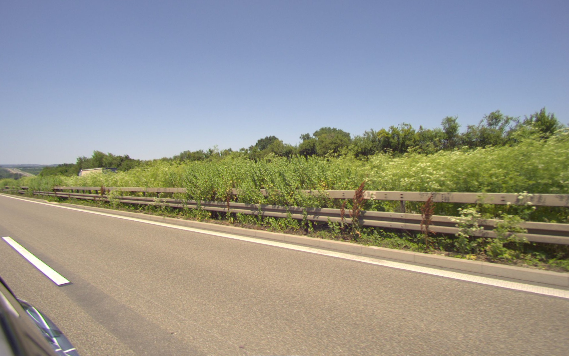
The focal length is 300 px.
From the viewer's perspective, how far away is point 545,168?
4.77 m

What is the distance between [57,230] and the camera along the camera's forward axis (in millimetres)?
9583

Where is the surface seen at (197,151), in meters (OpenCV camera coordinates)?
(-15.94, -4.81, 57.36)

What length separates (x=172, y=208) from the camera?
12.6m

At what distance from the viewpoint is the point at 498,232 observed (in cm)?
482

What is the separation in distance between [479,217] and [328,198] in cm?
323

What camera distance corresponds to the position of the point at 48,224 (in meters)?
10.9

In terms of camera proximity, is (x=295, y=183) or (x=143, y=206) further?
(x=143, y=206)

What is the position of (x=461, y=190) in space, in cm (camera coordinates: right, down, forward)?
(353, 26, 575)

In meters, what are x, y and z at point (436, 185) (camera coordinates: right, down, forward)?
(3.25, 0.18, 6.12)

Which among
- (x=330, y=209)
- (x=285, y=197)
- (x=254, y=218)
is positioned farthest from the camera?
(x=254, y=218)

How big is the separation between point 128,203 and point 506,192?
14434mm

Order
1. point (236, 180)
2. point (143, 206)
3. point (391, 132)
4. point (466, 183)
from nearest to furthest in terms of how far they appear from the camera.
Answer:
point (466, 183) < point (236, 180) < point (143, 206) < point (391, 132)

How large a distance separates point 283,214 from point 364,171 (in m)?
2.33

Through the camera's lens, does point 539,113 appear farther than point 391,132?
No

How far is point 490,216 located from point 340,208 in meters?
3.10

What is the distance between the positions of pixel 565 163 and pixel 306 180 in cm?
493

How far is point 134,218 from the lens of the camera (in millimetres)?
12124

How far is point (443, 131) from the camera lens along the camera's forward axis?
96.7 feet

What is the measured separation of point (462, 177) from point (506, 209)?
871 millimetres

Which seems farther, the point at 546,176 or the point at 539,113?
the point at 539,113

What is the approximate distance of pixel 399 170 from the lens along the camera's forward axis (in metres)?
6.24

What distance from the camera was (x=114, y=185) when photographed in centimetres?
1675
